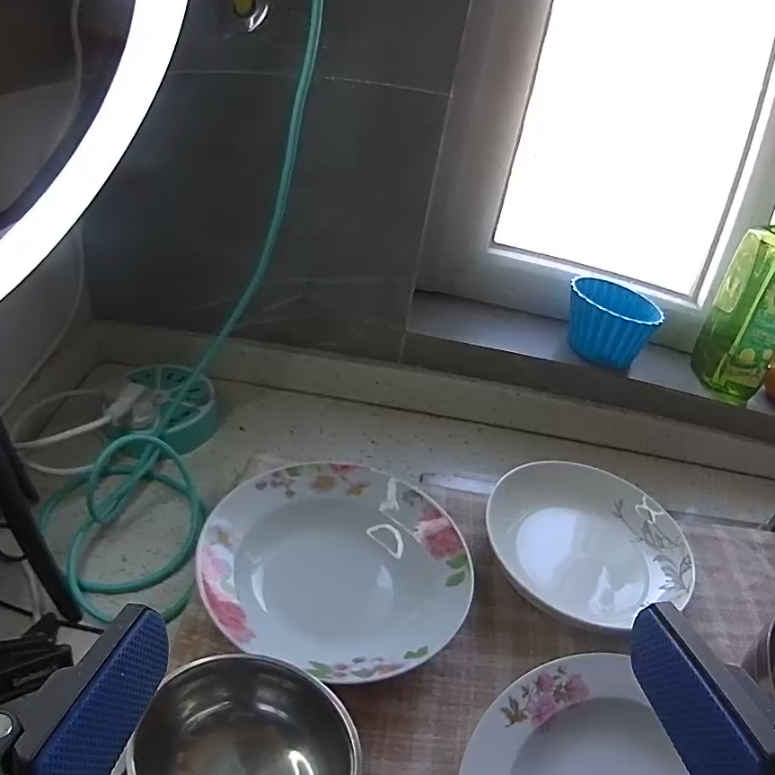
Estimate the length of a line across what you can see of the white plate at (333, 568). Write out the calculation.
Real size ≈ 17.5 cm
Edge pixels: (208, 521), (464, 619)
Size in pixels = √((464 − 208)² + (619 − 521)²) = 274 px
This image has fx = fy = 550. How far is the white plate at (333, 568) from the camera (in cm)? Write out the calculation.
Depth = focal length × real size ÷ size in pixels = 550 × 17.5 ÷ 274 = 35.1 cm
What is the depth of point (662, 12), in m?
0.414
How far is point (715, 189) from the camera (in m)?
0.540
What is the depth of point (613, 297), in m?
0.586
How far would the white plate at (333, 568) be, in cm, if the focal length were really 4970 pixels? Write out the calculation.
Depth = focal length × real size ÷ size in pixels = 4970 × 17.5 ÷ 274 = 317.4 cm
